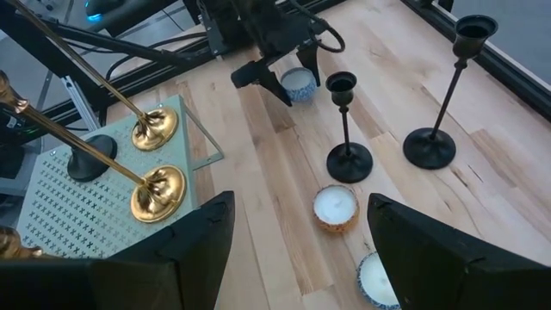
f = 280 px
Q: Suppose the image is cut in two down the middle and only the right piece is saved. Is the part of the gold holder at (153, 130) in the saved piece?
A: No
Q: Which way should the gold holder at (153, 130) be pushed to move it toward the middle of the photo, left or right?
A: Right
